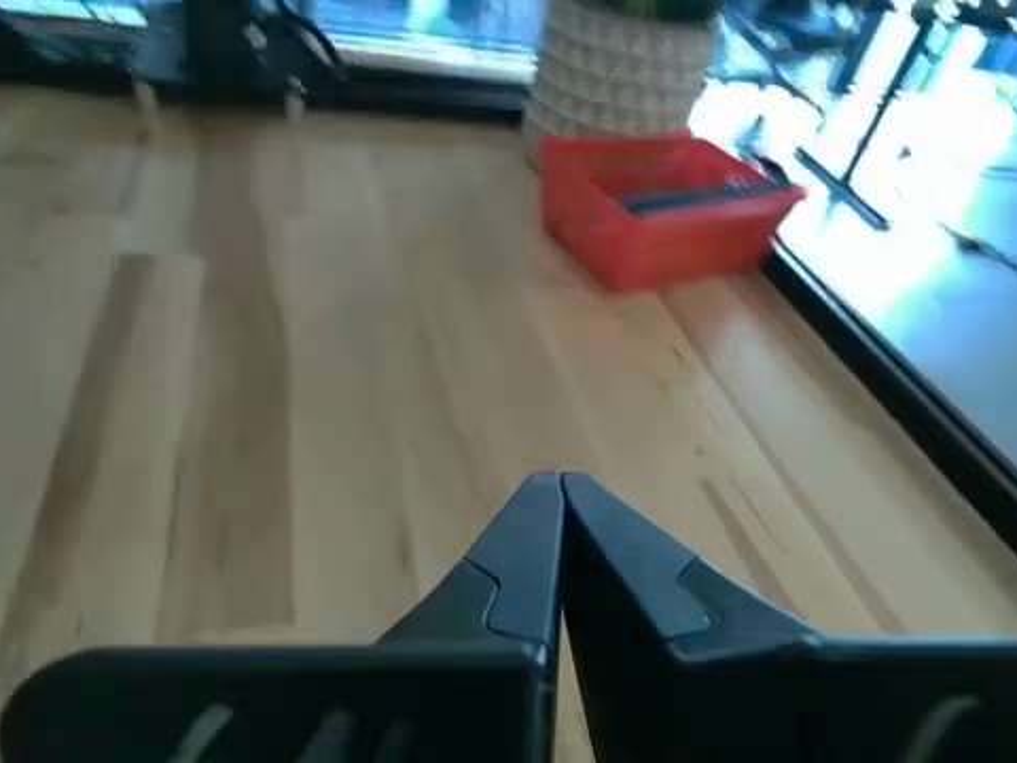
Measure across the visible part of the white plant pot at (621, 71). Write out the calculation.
Actual size ≈ 11.5 cm
Edges: (536, 76), (693, 103)
Apparent size = √((693 − 536)² + (103 − 76)²) = 159 px
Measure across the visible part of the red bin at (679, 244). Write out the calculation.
Actual size ≈ 15.7 cm
Edges: (544, 215), (789, 211)
Apparent size = √((789 − 544)² + (215 − 211)²) = 245 px
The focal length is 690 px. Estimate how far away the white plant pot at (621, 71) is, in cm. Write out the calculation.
Depth = focal length × actual size ÷ apparent size = 690 × 11.5 ÷ 159 = 49.9 cm
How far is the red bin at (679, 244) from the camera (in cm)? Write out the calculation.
Depth = focal length × actual size ÷ apparent size = 690 × 15.7 ÷ 245 = 44.2 cm
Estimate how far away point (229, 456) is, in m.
0.279
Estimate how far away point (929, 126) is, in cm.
387.7
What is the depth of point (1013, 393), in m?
2.029
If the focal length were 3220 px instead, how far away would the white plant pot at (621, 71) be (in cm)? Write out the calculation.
Depth = focal length × actual size ÷ apparent size = 3220 × 11.5 ÷ 159 = 232.9 cm
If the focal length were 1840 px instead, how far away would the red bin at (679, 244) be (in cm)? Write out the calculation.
Depth = focal length × actual size ÷ apparent size = 1840 × 15.7 ÷ 245 = 117.9 cm
